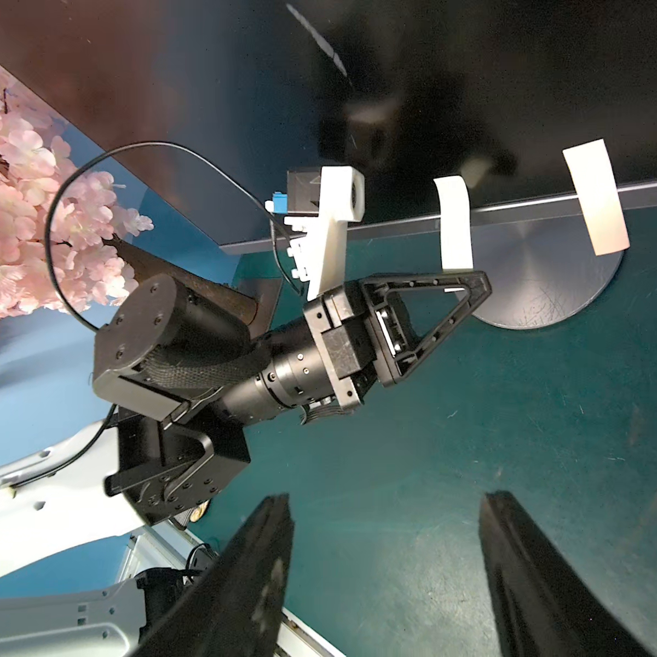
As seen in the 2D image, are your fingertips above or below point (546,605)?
above
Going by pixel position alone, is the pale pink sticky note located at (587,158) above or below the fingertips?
above
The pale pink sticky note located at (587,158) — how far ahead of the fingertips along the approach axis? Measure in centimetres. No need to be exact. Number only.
15
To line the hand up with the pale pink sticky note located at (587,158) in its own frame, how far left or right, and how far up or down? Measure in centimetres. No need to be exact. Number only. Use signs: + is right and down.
(11, -7)
